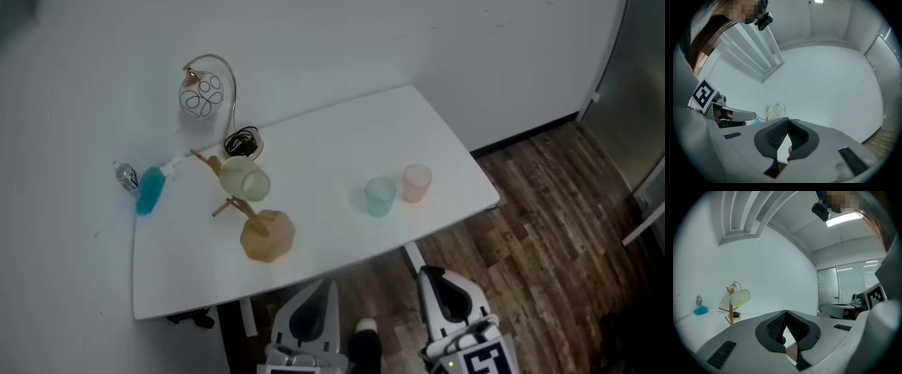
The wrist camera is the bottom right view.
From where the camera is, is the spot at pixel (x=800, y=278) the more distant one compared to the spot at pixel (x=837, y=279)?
no
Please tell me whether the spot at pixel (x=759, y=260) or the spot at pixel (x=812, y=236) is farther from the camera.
the spot at pixel (x=812, y=236)
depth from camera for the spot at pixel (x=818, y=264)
approx. 2.53 m
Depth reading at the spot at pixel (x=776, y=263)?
approx. 0.96 m
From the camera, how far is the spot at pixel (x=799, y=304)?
approx. 1.29 m
